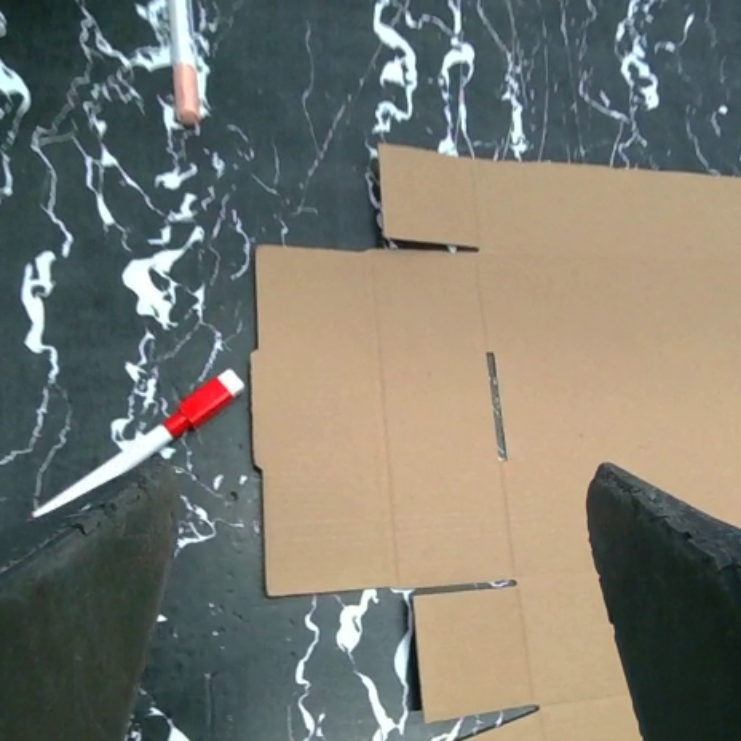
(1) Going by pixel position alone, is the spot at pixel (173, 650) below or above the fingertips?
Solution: Below
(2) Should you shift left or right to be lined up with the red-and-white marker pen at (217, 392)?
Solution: Left
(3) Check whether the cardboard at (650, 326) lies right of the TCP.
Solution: Yes
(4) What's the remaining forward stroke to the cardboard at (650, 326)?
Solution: 20.5 cm
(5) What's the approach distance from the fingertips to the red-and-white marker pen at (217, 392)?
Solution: 12.7 cm
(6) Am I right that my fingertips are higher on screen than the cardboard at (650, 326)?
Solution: No
